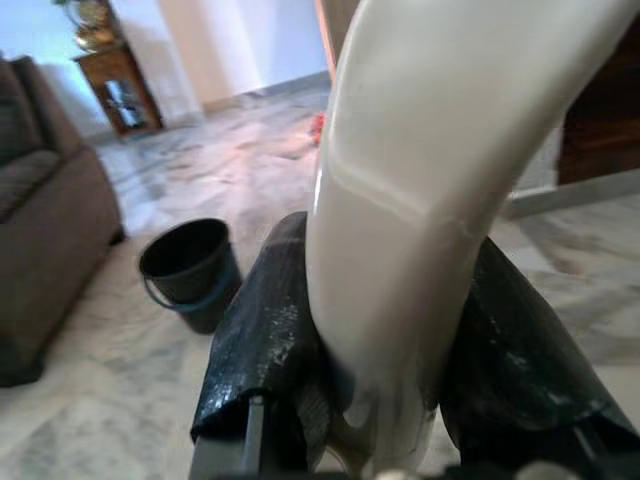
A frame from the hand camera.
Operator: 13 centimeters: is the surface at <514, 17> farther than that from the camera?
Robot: No
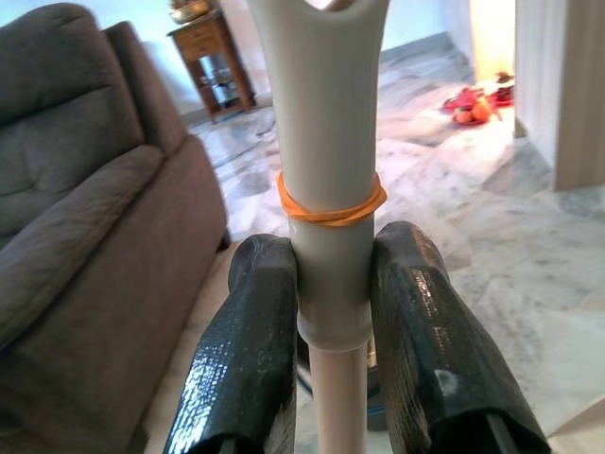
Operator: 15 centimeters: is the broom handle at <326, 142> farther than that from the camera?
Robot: No
